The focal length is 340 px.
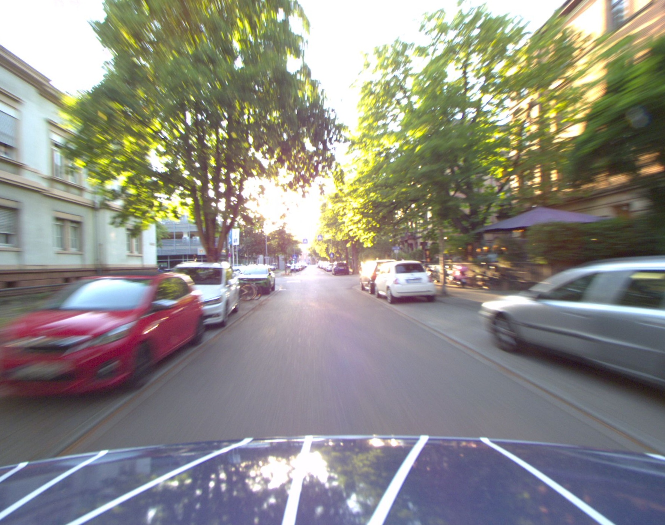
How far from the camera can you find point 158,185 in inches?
466

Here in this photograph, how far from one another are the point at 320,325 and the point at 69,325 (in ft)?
19.0

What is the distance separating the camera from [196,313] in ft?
20.6

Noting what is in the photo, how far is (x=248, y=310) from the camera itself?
1228 cm

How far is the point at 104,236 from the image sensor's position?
59.5 feet

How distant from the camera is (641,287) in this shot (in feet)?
12.5

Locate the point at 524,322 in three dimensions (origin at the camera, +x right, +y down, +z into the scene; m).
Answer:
(2.65, 0.85, 4.99)

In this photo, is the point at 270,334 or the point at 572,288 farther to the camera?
the point at 270,334

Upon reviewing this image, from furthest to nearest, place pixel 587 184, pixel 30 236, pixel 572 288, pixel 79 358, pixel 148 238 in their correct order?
pixel 148 238
pixel 30 236
pixel 587 184
pixel 572 288
pixel 79 358

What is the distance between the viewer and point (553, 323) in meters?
4.53

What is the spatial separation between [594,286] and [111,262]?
21.2m

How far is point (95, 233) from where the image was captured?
17947 mm

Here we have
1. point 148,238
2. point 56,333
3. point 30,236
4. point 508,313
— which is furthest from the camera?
point 148,238

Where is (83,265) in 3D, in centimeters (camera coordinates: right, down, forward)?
(-1321, 16, 1704)

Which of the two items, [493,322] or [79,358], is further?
[493,322]

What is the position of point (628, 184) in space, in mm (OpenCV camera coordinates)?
(6898, -1837, 8602)

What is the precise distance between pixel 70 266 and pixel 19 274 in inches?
140

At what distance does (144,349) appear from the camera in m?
4.18

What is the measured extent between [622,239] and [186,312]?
526 inches

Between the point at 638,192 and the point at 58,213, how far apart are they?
21594mm

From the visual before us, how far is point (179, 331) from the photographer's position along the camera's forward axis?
538 cm

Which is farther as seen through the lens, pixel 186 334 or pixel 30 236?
pixel 30 236

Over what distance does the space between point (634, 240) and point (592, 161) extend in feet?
16.5
